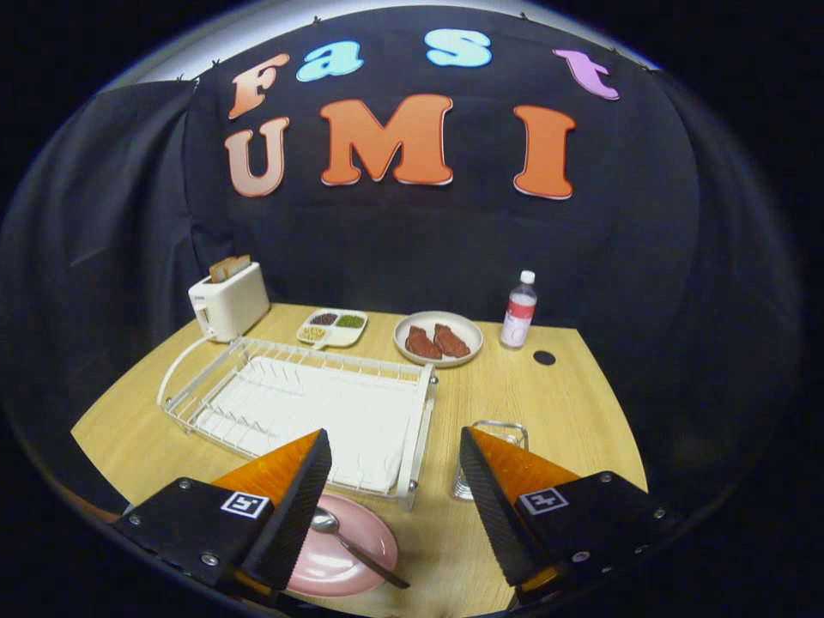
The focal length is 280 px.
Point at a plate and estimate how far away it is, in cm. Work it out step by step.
Location: (424, 318)
Edge pixels: (394, 339), (482, 339)
Apparent size = 482 - 394 = 88 px
Physical size ≈ 19.7 cm
Distance from the camera = focal length × physical size / apparent size = 280 × 19.7 / 88 = 62.7 cm
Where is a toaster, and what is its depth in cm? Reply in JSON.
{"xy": [230, 303], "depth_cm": 57.5}
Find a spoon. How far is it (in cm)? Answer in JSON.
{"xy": [325, 522], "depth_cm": 24.1}
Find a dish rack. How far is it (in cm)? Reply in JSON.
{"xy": [275, 391], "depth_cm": 45.9}
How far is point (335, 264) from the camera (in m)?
0.788
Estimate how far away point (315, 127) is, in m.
0.569
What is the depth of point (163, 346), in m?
0.588
